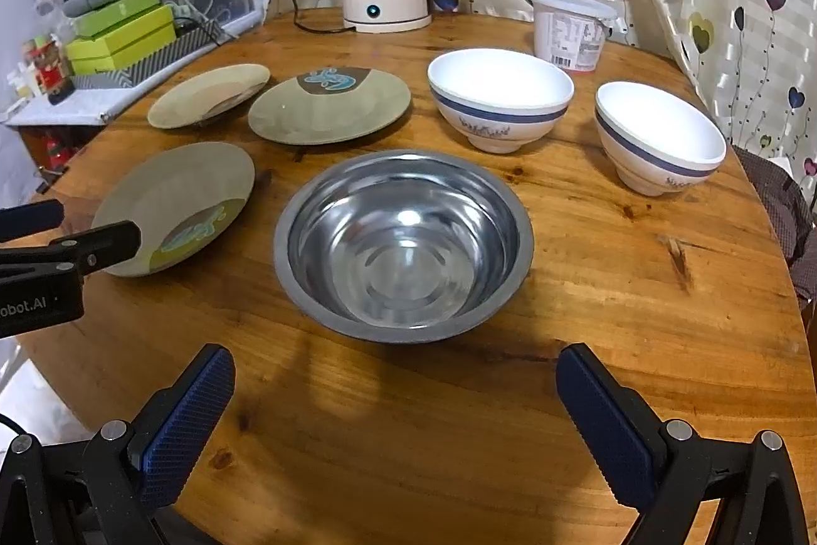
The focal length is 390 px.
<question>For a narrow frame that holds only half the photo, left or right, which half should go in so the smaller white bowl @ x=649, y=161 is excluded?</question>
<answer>left</answer>
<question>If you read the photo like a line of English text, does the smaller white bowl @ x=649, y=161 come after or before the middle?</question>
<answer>after</answer>
